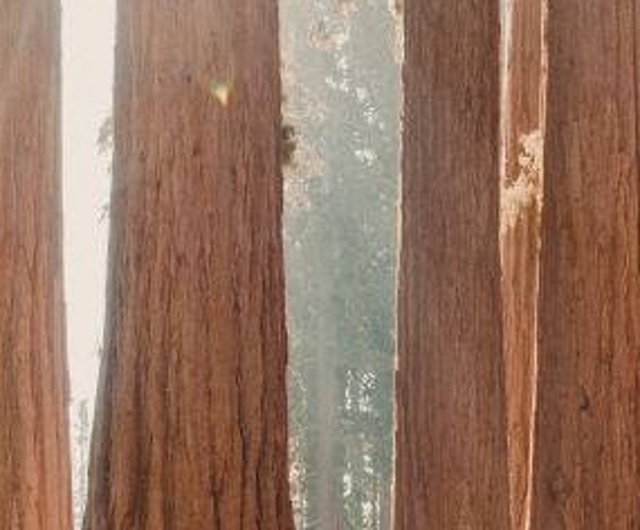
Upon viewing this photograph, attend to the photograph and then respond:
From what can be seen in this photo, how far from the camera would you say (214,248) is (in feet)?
32.5

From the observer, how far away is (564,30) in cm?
1342

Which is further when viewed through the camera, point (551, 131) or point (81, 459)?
point (81, 459)

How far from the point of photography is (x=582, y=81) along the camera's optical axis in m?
13.3

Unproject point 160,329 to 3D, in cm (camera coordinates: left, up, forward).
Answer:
(87, -35, 983)

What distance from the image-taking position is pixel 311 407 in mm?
42578

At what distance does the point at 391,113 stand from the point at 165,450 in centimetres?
3656

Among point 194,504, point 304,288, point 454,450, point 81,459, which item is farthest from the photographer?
point 81,459

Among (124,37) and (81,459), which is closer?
(124,37)

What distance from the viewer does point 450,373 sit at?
12926mm

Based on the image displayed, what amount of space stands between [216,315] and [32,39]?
322cm

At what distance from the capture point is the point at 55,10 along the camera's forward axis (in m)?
12.5

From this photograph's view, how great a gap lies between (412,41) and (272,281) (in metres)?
3.92

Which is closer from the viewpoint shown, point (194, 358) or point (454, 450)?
point (194, 358)

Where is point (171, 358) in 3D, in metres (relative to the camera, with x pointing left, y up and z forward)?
(0.80, -0.50, 9.77)

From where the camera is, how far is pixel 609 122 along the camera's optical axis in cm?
1335

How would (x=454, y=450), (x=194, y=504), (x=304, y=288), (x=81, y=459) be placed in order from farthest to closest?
1. (x=81, y=459)
2. (x=304, y=288)
3. (x=454, y=450)
4. (x=194, y=504)

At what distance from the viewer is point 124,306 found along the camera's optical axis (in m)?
10.0

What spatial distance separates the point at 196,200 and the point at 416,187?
3623 millimetres

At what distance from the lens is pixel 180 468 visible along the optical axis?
9682 mm

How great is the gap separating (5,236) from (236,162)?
2.37 meters

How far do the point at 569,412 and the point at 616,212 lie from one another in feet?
4.94

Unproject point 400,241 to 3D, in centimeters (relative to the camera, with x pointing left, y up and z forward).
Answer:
(-60, 17, 1335)
